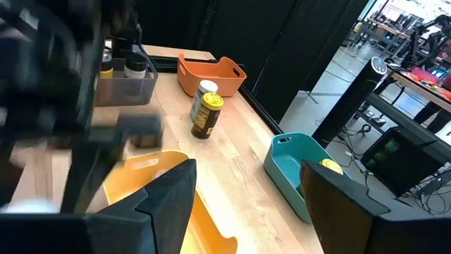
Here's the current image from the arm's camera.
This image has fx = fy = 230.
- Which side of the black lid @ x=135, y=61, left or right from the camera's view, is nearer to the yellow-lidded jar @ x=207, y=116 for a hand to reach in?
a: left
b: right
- b
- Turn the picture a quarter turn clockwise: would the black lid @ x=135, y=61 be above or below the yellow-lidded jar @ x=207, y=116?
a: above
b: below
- a
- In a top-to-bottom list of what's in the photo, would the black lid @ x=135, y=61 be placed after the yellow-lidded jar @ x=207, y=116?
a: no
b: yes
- a
